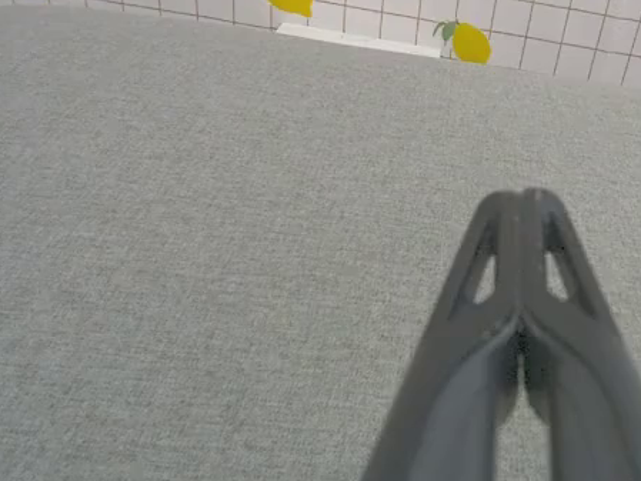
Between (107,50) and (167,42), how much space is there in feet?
0.109

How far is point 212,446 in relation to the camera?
222 millimetres

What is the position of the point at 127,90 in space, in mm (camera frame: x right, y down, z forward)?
(-96, -78, 384)

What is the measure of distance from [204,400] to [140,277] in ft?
0.201

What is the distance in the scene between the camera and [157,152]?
33.7cm

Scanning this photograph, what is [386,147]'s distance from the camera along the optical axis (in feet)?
1.123

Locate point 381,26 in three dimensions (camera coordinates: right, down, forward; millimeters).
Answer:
(80, -291, 938)

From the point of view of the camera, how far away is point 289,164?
1.081ft

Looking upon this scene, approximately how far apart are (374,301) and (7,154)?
0.589 ft

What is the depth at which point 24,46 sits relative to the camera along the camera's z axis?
1.412 feet

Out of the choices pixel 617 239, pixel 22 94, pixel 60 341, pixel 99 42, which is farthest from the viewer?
pixel 99 42

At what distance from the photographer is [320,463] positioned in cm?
21.6

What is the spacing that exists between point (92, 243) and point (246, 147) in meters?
0.084

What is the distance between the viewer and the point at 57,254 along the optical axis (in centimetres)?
28.4

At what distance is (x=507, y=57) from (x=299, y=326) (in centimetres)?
75.9

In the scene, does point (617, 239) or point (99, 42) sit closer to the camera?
point (617, 239)

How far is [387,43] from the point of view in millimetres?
944

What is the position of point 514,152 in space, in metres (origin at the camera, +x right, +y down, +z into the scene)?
(0.096, -0.044, 0.341)

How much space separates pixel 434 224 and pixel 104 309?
0.126 m

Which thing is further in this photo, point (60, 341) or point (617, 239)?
point (617, 239)

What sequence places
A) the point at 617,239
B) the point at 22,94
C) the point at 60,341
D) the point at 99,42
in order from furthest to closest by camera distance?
the point at 99,42 > the point at 22,94 > the point at 617,239 > the point at 60,341

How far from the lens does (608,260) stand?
27.6 cm
